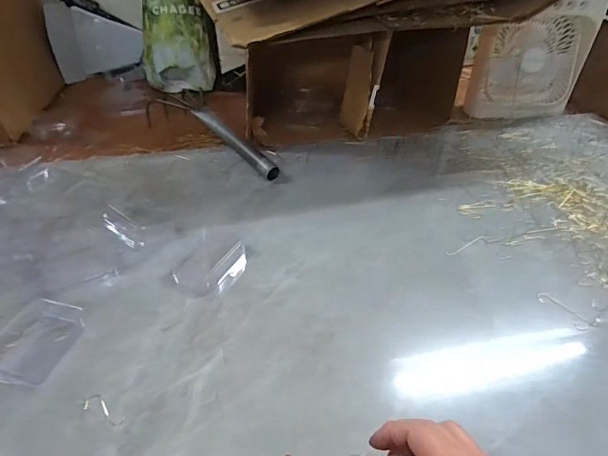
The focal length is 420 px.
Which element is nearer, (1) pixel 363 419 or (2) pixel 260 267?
(1) pixel 363 419

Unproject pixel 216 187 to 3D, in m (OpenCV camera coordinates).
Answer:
(-0.127, -0.058, 0.612)

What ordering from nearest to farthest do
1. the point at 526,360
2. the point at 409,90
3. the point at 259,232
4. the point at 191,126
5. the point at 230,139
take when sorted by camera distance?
1. the point at 526,360
2. the point at 259,232
3. the point at 230,139
4. the point at 191,126
5. the point at 409,90

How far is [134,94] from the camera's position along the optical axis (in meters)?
0.856

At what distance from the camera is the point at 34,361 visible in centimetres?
40.0

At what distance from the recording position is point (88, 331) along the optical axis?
42.4cm

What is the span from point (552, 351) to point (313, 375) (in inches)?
9.27

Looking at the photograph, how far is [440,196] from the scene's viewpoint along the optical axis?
0.595 meters

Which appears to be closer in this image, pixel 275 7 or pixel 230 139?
pixel 275 7

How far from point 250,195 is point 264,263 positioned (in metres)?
0.139

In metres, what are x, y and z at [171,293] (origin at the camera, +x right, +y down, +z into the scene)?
(-0.145, 0.072, 0.459)

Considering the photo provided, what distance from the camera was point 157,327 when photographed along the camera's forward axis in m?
0.425

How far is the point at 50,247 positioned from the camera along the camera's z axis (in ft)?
1.675

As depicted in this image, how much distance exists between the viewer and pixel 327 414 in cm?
35.5

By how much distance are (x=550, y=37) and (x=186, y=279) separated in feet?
2.501

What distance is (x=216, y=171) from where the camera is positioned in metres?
0.649

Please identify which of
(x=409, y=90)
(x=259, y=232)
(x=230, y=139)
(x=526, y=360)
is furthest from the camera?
(x=409, y=90)

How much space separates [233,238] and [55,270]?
0.670 ft

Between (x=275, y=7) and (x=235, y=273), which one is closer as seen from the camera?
(x=235, y=273)

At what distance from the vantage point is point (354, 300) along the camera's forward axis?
1.477ft

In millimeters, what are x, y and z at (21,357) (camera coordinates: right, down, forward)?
(-270, 125, 403)

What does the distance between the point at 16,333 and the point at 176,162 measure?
1.112 ft

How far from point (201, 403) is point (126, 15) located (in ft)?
2.990
